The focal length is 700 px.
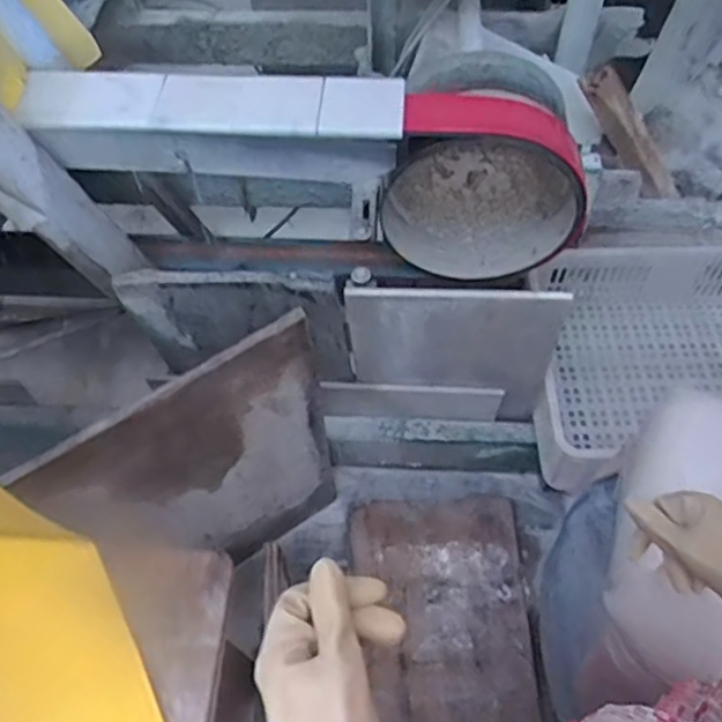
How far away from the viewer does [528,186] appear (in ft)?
3.303

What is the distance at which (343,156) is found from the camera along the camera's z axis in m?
0.843

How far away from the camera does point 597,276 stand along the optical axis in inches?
53.70

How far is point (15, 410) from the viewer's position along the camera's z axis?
1280mm

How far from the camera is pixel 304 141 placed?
0.833 meters

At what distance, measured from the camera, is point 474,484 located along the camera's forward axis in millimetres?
1469

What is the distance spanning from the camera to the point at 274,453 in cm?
109.8

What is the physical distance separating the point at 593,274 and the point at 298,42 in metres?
0.774

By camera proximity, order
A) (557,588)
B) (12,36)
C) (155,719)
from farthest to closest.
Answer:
(557,588) → (12,36) → (155,719)

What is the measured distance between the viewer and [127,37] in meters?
1.483

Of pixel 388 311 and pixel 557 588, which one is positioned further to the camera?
pixel 557 588

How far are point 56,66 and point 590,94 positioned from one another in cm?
80.9

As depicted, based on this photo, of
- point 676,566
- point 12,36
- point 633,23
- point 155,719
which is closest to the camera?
point 155,719

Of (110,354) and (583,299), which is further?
(110,354)

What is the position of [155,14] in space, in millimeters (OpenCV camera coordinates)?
(-432, -729, 1444)

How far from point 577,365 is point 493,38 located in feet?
2.023

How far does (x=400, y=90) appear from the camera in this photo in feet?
2.792

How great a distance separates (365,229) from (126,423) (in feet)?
1.711

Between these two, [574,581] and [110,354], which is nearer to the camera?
[574,581]

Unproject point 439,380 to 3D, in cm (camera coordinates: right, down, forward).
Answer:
(13.2, 3.2, 117.6)

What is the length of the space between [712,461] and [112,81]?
874 millimetres

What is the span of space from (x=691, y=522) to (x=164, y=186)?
92.1 centimetres

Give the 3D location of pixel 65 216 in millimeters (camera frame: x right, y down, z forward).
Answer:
(-371, -181, 873)
